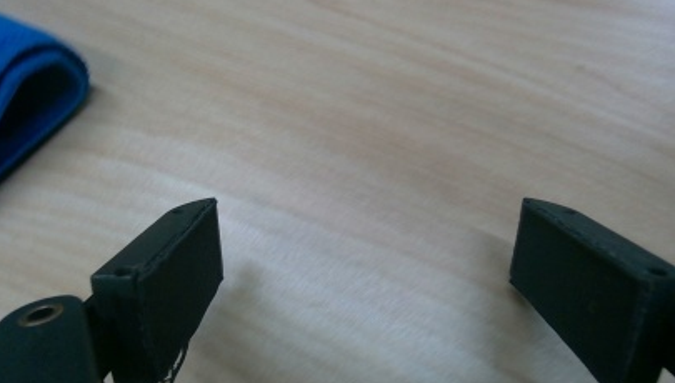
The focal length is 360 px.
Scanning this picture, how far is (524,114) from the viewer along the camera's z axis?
13.0 centimetres

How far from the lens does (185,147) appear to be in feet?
0.427

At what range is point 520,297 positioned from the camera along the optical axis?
10.1 centimetres

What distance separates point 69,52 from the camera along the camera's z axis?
0.422ft

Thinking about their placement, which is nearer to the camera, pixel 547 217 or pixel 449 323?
pixel 547 217

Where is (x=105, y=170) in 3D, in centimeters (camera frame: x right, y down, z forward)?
(-8.2, -0.7, 12.7)

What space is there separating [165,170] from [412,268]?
3.53 inches

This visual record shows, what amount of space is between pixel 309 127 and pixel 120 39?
0.333 ft

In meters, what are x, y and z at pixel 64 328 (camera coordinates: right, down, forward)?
(-0.042, 0.021, 0.054)

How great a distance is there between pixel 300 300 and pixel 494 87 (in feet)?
0.344

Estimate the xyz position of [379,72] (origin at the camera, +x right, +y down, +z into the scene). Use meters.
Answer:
(0.016, -0.047, 0.143)

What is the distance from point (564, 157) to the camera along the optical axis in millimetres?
121

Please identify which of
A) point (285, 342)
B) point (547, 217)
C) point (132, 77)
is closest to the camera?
point (547, 217)

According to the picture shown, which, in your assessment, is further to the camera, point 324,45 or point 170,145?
point 324,45

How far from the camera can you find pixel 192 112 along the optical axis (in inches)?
5.43

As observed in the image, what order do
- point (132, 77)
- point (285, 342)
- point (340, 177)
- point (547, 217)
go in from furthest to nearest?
point (132, 77), point (340, 177), point (285, 342), point (547, 217)

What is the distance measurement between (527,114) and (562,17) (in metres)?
0.058

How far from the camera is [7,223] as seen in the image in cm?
11.9

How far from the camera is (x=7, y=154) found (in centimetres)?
12.4

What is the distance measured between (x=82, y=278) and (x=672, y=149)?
0.194m

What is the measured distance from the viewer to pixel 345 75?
143 millimetres
